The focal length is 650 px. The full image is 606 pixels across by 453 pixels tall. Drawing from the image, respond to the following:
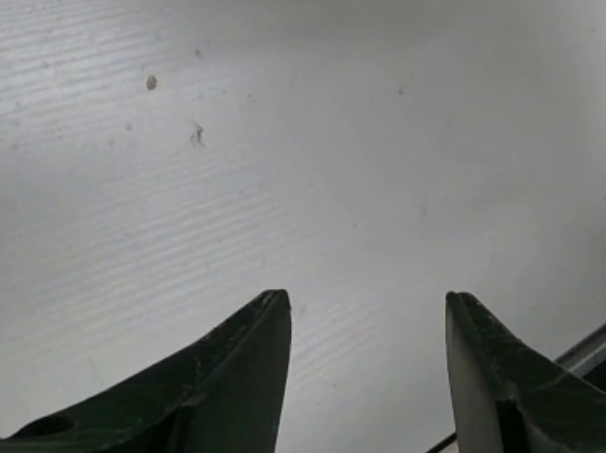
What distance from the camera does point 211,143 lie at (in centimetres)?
28.1

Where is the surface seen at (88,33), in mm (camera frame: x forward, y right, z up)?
(262, -82, 74)

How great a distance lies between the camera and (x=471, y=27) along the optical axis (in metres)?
0.35

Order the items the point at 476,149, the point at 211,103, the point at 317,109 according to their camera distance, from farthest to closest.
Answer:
the point at 476,149
the point at 317,109
the point at 211,103

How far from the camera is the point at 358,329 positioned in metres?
0.31

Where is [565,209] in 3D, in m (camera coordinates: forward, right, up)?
(0.379, 0.160, 0.011)

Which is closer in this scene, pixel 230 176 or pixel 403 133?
pixel 230 176

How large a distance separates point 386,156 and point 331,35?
6.4 centimetres

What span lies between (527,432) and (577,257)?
0.35 meters

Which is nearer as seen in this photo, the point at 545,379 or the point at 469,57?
the point at 545,379

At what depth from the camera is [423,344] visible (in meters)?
0.33

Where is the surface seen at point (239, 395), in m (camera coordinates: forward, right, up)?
(0.105, -0.010, -0.027)

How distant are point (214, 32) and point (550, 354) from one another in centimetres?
25.5

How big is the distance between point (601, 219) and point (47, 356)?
0.32 meters

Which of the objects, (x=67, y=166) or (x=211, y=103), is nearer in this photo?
(x=67, y=166)

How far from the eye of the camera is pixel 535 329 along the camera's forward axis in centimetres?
36.2

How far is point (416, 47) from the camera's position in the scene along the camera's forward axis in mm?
334

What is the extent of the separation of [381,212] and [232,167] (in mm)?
78

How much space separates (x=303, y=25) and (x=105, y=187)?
11.8 cm

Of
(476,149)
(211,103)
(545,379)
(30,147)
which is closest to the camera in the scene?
(545,379)

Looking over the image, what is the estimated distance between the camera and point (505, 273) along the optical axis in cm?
35.3

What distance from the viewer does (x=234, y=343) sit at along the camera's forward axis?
11.0 cm

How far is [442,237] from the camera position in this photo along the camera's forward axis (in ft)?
1.10
